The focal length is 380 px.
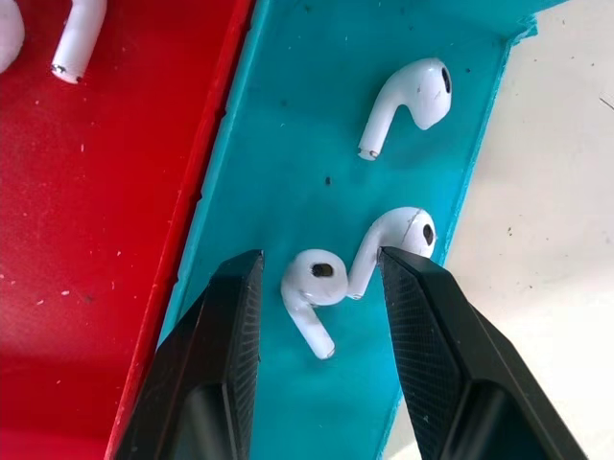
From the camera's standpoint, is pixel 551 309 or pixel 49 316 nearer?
pixel 49 316

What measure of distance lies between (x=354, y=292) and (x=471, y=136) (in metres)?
0.063

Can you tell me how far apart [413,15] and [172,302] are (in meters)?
0.107

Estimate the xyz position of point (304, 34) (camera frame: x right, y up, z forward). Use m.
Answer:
(0.001, 0.054, 0.105)

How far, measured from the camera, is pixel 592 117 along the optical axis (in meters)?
0.132

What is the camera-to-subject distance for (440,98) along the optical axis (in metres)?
0.108

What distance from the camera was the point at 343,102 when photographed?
112 millimetres

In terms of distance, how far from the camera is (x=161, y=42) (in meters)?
0.101

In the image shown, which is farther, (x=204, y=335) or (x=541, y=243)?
(x=541, y=243)

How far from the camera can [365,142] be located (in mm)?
111

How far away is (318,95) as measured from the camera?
11.0cm

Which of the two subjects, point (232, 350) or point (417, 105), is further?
point (417, 105)

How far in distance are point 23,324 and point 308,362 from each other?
3.32 inches

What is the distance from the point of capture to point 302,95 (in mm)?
108

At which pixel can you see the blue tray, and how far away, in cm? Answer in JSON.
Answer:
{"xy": [287, 144], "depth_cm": 10.9}

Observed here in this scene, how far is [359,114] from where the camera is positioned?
0.371ft

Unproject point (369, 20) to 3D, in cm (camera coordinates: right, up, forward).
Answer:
(2.0, 6.1, 11.0)

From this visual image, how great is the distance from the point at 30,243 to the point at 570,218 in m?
0.176
